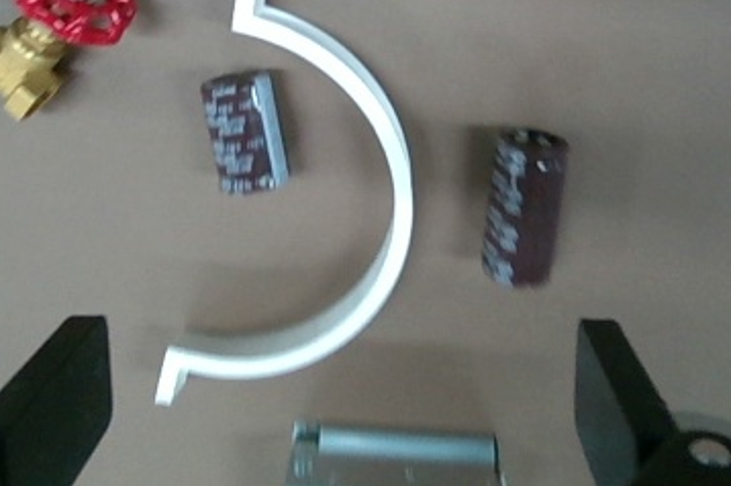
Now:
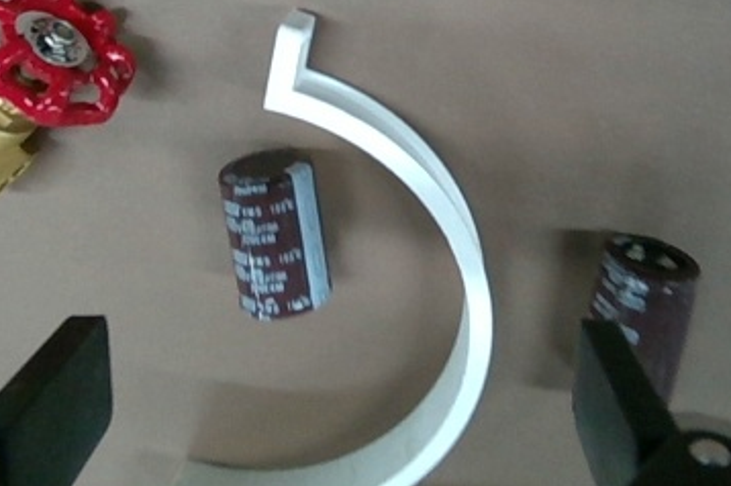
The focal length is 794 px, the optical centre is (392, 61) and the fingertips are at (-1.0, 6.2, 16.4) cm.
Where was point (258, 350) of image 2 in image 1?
[232, 220]
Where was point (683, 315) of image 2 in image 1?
[557, 182]
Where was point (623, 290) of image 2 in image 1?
[509, 163]
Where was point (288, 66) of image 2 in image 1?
out of view
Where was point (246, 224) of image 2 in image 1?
[221, 119]
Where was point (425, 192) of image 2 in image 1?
[362, 101]
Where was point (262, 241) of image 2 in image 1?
[233, 132]
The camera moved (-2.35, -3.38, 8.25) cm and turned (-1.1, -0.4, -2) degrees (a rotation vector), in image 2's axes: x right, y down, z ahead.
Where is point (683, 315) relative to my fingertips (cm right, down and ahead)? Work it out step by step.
Match in image 1: (557, 182)
Lens distortion: small
Corrected for the turn = (557, 182) rotated by (1.1, 0.4, 2) degrees = (558, 172)
Parallax in y = 172 - 315 = -143 px
Pixels from centre = 172 - 61 = 111 px
Depth = (focal length * move down - pixels from centre * move ahead) / parallax = (794 * (-3.38) - 111 * 8.25) / (-143) = (-2683.72 - 915.75) / (-143) = -3599.47 / (-143) = 25.2 cm
Right of the camera = (x - centre x) * depth / focal length = (683 - 392) * 25.2 / 794 = 9.2 cm
Down from the camera = (y - centre y) * depth / focal length = (315 - 61) * 25.2 / 794 = 8.1 cm
Offset = (right, down, depth) - fingertips = (9.2, 8.1, 25.2) - (-1.0, 6.2, 16.4) = (10.2, 1.9, 8.8) cm
If I closed now, would that point be between the fingertips? no
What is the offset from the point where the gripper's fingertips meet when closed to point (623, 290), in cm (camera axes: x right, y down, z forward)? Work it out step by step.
Match in image 1: (509, 163)
Lens distortion: small
Corrected for the turn = (509, 163) rotated by (1.1, 0.4, 2) degrees = (511, 152)
Parallax in y = 152 - 290 = -138 px
Pixels from centre = 152 - 61 = 91 px
Depth = (focal length * move down - pixels from centre * move ahead) / parallax = (794 * (-3.38) - 91 * 8.25) / (-138) = (-2683.72 - 750.75) / (-138) = -3434.47 / (-138) = 24.9 cm
Right of the camera = (x - centre x) * depth / focal length = (623 - 392) * 24.9 / 794 = 7.2 cm
Down from the camera = (y - centre y) * depth / focal length = (290 - 61) * 24.9 / 794 = 7.2 cm
Offset = (right, down, depth) - fingertips = (7.2, 7.2, 24.9) - (-1.0, 6.2, 16.4) = (8.2, 1.0, 8.5) cm
If I closed now, would that point be between the fingertips? no
